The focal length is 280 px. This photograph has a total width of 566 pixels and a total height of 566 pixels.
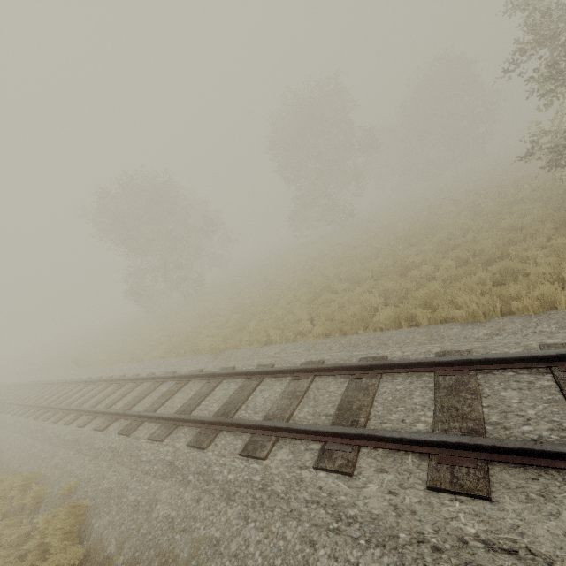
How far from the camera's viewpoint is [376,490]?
10.4 ft

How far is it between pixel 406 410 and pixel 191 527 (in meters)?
3.37

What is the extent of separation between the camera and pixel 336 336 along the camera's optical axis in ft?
25.8

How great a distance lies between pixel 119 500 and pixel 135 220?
21.4 metres

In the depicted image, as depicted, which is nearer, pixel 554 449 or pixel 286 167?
pixel 554 449

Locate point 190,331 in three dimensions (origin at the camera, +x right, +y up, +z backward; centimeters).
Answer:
(-477, -249, -1461)

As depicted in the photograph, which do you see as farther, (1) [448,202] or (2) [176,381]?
(1) [448,202]

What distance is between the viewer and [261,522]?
3.52 meters

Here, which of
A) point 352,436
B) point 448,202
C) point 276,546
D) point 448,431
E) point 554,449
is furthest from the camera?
point 448,202

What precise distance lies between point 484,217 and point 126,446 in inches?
614

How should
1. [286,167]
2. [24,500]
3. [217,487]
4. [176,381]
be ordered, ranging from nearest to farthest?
[217,487], [24,500], [176,381], [286,167]

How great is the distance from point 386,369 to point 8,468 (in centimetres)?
1079

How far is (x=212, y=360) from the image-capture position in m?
9.50

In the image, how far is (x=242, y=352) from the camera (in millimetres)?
9102

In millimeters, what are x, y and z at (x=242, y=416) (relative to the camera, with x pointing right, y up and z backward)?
(-785, -2613, -5520)

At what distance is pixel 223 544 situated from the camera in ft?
11.3

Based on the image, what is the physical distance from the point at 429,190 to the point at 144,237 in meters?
32.8

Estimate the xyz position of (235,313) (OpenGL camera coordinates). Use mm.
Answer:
(-2456, -1583, -14688)

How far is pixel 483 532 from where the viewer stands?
2.49 m

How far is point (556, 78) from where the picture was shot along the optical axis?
9.90 metres

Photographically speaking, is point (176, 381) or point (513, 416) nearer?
point (513, 416)

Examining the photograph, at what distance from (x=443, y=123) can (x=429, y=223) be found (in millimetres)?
25155

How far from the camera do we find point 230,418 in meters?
5.20
